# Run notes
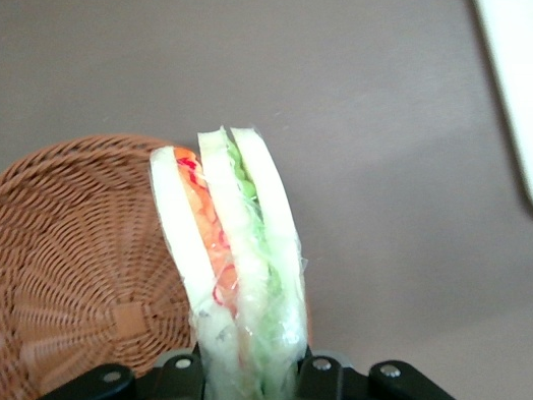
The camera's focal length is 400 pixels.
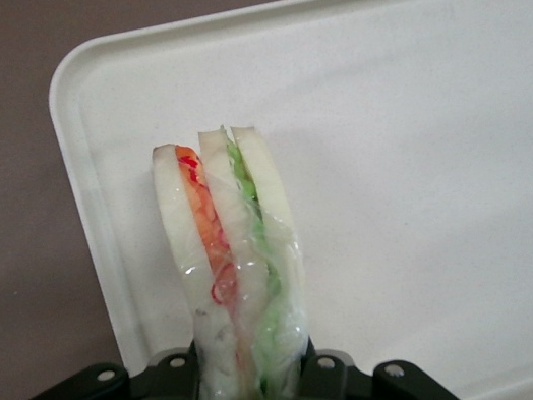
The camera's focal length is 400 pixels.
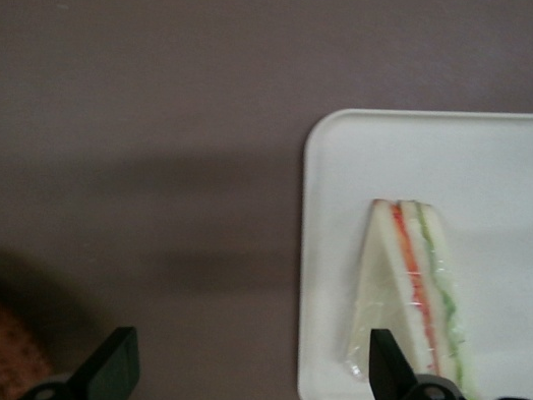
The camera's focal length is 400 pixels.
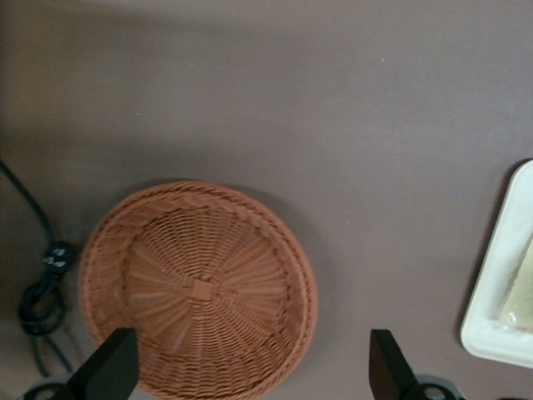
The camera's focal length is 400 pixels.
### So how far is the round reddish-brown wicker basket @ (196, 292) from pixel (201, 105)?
23.7 cm

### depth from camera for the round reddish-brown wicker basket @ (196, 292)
51.6 cm

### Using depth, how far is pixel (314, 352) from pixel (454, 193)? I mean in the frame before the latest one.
17.6 cm

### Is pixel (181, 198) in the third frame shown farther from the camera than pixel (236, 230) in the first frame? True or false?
True

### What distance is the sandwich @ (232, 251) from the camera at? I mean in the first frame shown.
13.8 cm

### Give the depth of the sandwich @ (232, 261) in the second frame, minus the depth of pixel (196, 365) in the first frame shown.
2.2 cm

